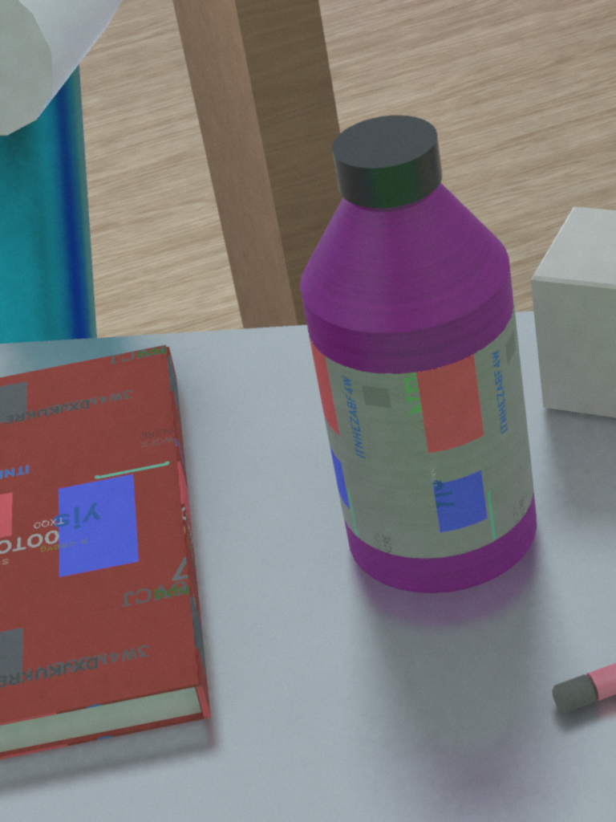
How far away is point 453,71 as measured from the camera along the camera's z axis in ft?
10.370

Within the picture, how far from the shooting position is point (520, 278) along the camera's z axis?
2613 millimetres

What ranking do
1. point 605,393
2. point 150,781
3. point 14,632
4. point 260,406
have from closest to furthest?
1. point 150,781
2. point 14,632
3. point 605,393
4. point 260,406

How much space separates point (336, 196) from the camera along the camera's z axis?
189.2cm

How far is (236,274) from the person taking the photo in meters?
2.316

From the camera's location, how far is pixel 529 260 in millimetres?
2646

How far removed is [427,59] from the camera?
321.4 centimetres

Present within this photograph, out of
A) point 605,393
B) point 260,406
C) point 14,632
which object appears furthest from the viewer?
point 260,406

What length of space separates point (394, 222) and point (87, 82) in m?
2.934

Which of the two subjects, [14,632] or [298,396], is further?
[298,396]

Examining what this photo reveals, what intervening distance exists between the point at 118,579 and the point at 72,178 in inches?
8.77

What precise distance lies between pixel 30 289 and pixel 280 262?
1.197 m

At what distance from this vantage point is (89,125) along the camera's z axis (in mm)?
3216

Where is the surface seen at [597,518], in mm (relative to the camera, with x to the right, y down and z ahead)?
(94, 35, 590)

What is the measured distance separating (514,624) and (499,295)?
4.11 inches

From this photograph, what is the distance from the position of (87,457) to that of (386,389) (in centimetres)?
14.8

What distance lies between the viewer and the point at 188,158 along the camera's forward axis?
10.039ft

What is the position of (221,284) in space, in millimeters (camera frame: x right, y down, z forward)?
(-130, -190, 2725)

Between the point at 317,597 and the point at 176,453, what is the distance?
0.268 feet

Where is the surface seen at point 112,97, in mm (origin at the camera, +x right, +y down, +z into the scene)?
(-355, -569, 3291)

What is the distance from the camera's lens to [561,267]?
1.994ft

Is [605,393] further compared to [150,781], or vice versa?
[605,393]

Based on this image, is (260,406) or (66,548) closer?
(66,548)
